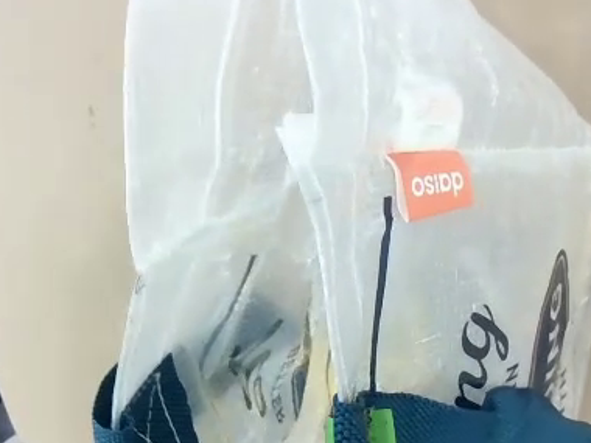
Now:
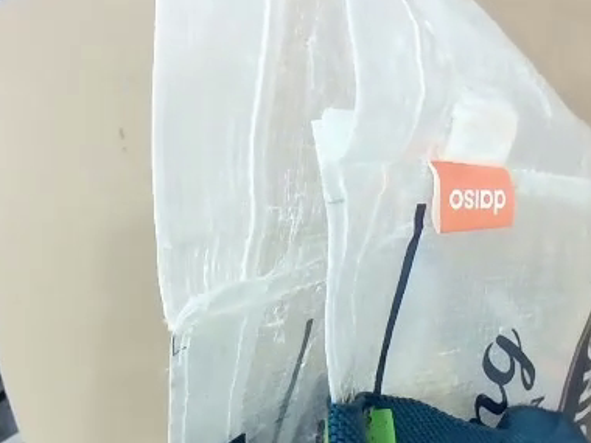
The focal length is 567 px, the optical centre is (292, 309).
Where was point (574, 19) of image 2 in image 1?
out of view
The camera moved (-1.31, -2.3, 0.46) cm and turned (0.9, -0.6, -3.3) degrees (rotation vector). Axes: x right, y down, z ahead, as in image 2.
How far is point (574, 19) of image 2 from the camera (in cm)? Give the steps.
Same point in image 1: out of view, so can't triangulate
Estimated depth ≈ 27.7 cm
